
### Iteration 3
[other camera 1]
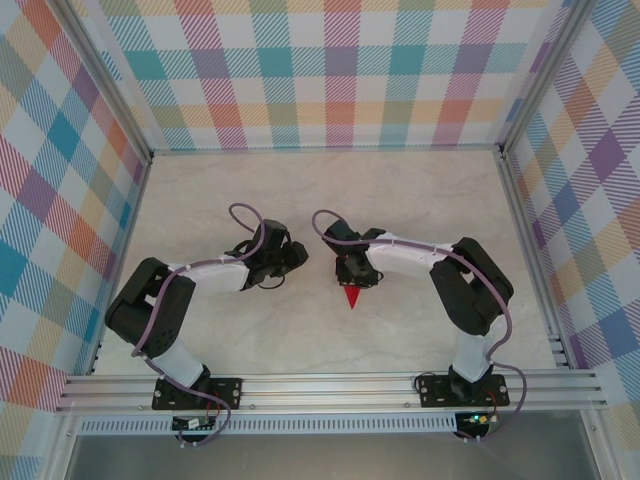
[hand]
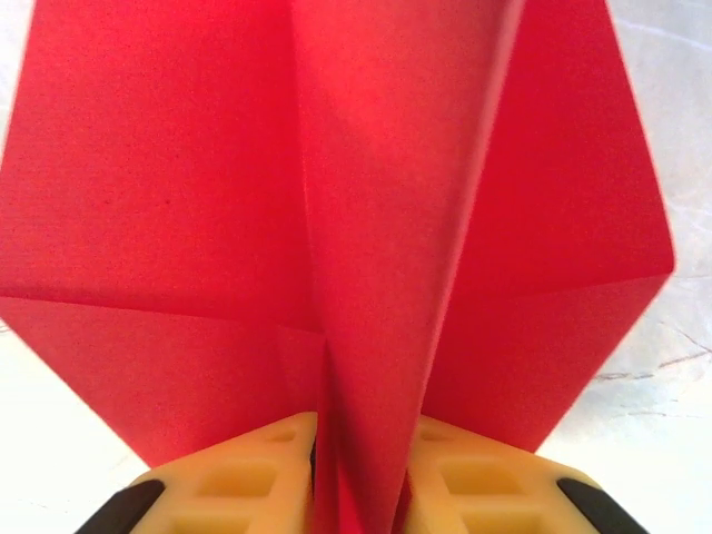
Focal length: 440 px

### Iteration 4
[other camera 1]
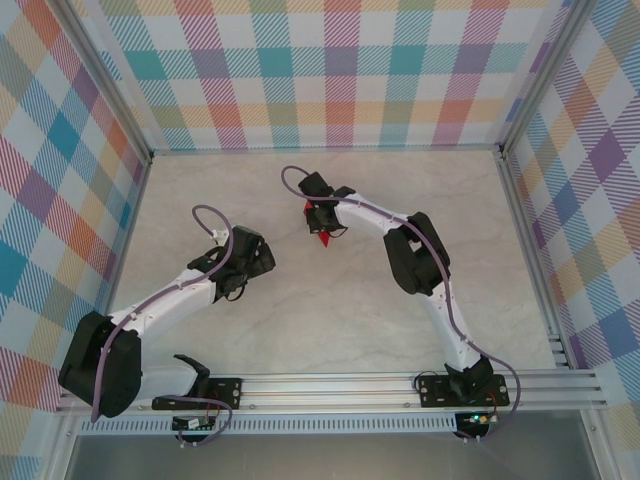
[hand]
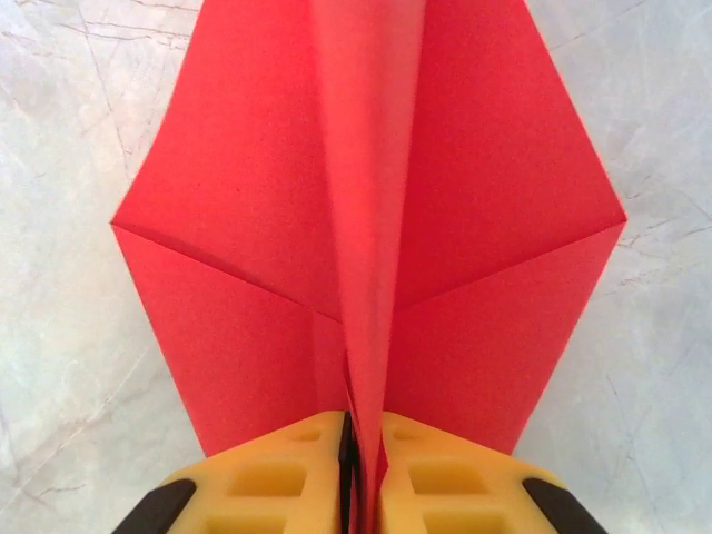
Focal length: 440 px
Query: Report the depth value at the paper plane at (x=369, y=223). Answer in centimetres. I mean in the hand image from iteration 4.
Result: 9.5 cm
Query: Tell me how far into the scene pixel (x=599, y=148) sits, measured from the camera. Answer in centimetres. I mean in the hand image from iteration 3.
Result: 7.9 cm
